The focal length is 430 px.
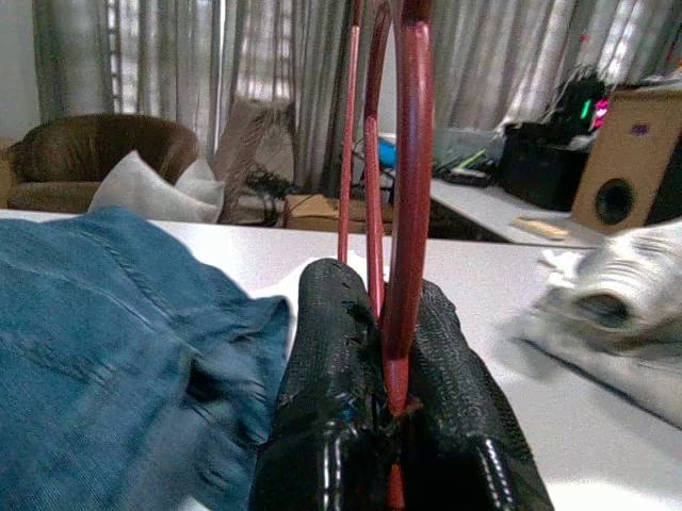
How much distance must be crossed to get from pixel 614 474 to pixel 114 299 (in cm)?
36.4

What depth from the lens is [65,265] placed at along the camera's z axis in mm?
258

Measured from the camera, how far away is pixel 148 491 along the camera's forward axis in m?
0.189

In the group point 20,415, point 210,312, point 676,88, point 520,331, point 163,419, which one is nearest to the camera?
point 20,415

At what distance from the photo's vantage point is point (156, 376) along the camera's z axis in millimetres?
223

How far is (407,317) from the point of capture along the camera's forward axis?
0.063m

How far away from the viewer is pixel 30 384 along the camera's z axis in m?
0.189

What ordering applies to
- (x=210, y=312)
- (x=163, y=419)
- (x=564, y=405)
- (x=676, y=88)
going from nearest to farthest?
1. (x=163, y=419)
2. (x=210, y=312)
3. (x=564, y=405)
4. (x=676, y=88)

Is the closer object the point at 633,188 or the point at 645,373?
the point at 645,373

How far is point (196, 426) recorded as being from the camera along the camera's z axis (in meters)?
0.231

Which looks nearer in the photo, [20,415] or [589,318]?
[20,415]

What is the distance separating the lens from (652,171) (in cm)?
96.7

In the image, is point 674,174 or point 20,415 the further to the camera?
point 674,174

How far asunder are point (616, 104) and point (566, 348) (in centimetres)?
91.6

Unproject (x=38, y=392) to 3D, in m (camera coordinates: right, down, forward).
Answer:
(-0.131, 0.063, 0.189)

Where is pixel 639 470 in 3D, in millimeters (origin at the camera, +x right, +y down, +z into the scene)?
(226, 165, 319)

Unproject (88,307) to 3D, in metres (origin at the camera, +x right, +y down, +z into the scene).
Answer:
(-0.138, 0.032, 0.238)

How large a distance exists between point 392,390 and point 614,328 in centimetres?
38.4

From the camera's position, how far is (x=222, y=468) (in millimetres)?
229

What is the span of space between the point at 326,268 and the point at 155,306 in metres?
0.228

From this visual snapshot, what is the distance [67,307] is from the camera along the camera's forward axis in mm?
232

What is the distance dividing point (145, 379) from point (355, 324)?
0.612 ft

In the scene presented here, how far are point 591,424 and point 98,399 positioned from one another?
37.1 centimetres
